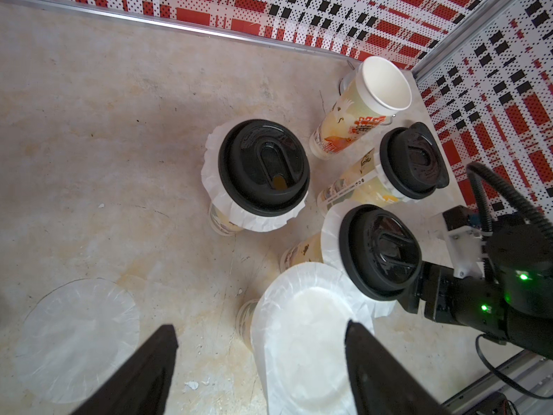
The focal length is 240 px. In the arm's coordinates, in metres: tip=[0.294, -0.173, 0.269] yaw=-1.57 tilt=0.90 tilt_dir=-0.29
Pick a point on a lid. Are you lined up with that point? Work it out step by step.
Lid: pixel (264, 169)
Going straight down, the gripper lands at: (195, 312)
Error right in the image: about 0.028 m
Error up in the image: about 0.110 m
Image right, in the arm's axes = (cos(yaw), sin(yaw)) = (cos(-1.57), sin(-1.57)) = (0.001, -1.000)
Image up, in the arm's axes = (-sin(yaw), cos(yaw)) = (1.000, 0.001)
Move = error right * image right + error up * image up = 0.028 * (0.001, -1.000) + 0.110 * (1.000, 0.001) = (0.110, -0.028) m
New position = tip + move = (0.294, -0.173) + (0.110, -0.028) = (0.404, -0.201) m
Distance to move = sqrt(0.110^2 + (-0.028)^2) = 0.114 m
Lined up (within 0.02 m)? 0.114 >= 0.02, so no
